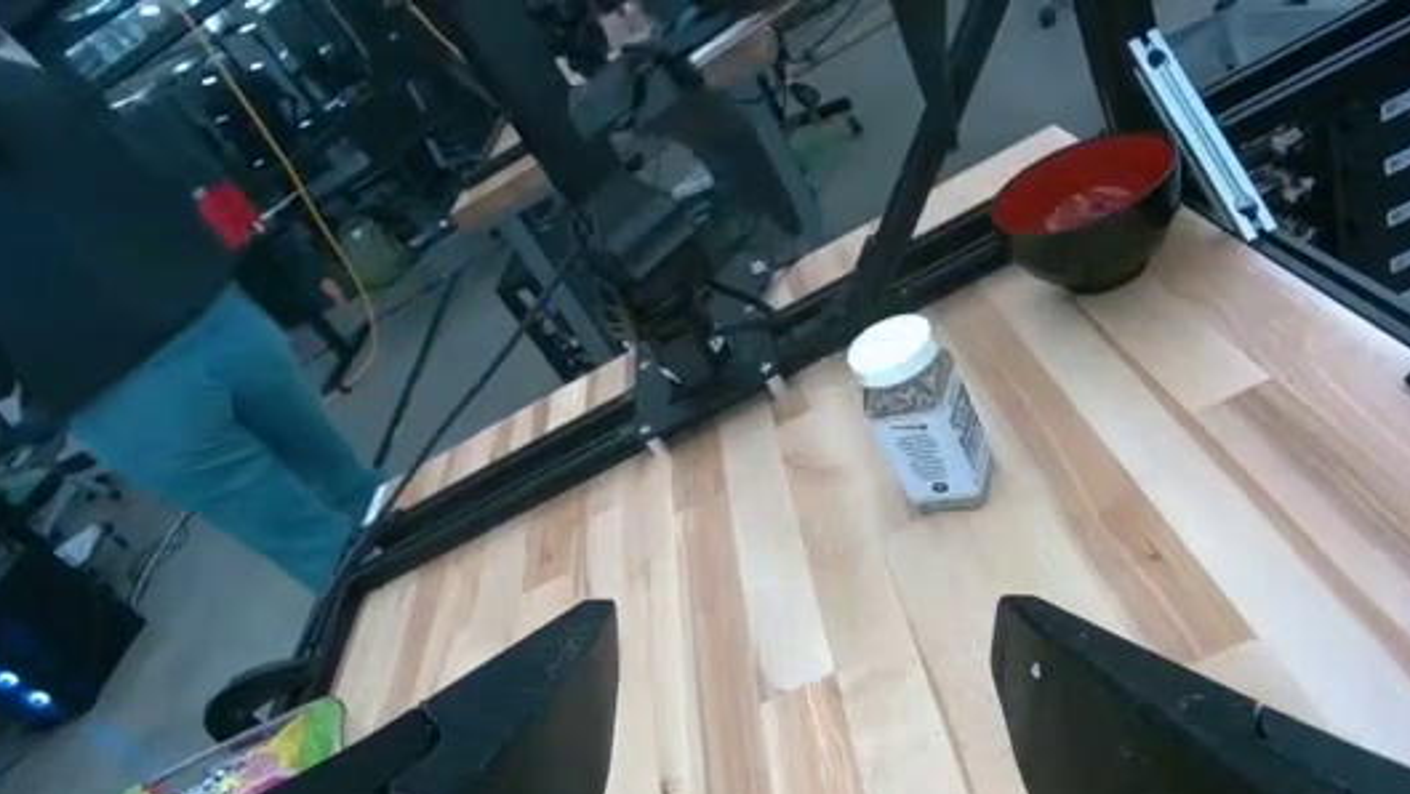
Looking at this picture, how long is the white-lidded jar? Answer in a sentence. I'd guess 0.115 m.
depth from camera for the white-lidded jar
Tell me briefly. About 0.448 m.
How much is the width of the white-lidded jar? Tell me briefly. 0.053 m, roughly.
